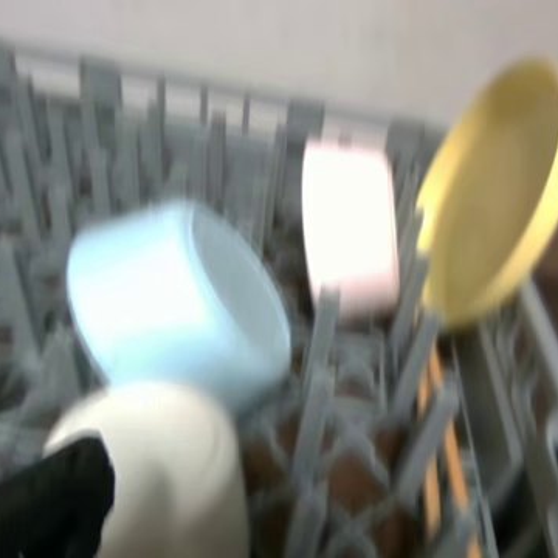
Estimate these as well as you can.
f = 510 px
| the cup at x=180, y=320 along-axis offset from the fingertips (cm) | 9.8 |
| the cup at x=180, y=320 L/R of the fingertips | left |
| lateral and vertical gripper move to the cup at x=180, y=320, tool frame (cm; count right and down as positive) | [-6.2, 2.8] |
